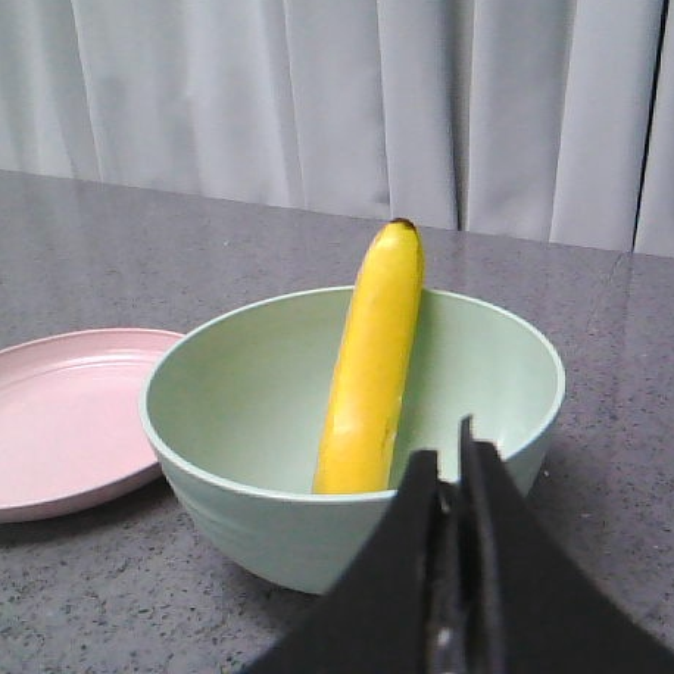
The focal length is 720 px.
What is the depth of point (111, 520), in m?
0.393
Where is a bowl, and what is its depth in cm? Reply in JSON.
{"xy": [234, 401], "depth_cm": 40.5}
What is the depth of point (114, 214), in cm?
88.3
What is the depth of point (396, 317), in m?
0.402
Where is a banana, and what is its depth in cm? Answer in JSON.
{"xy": [355, 449], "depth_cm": 36.8}
